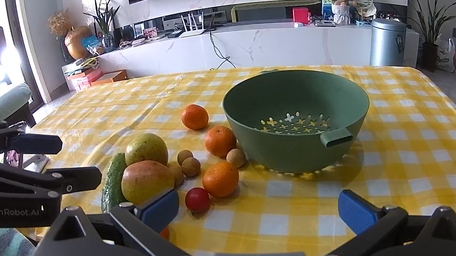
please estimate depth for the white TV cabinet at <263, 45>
1757mm

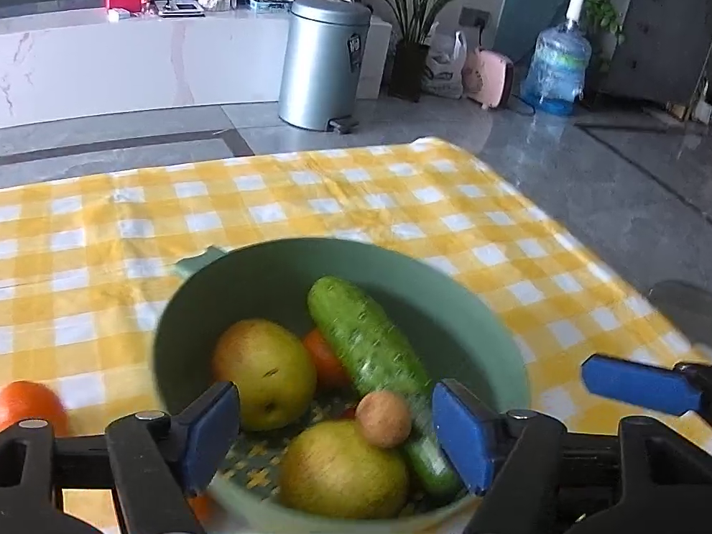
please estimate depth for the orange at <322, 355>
324mm

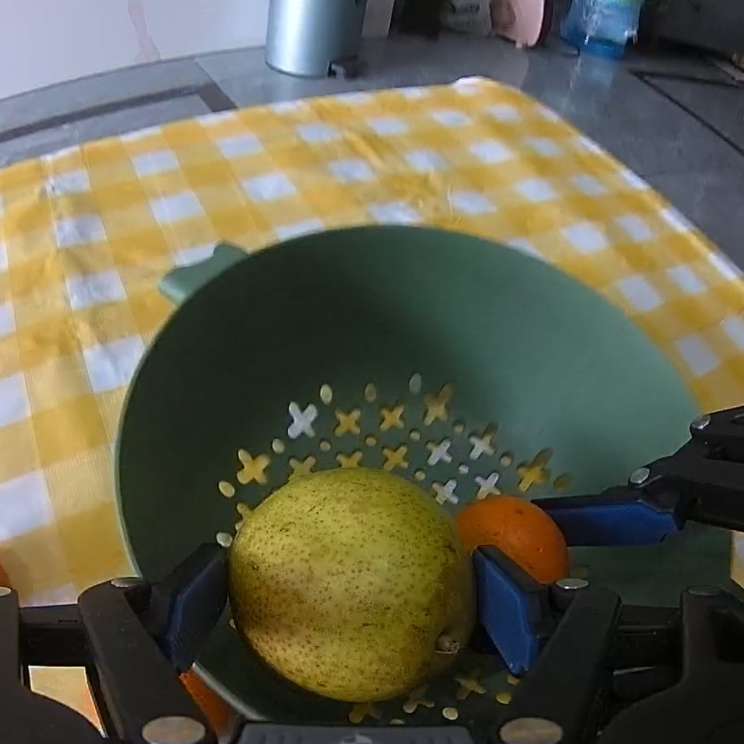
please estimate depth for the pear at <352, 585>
122mm

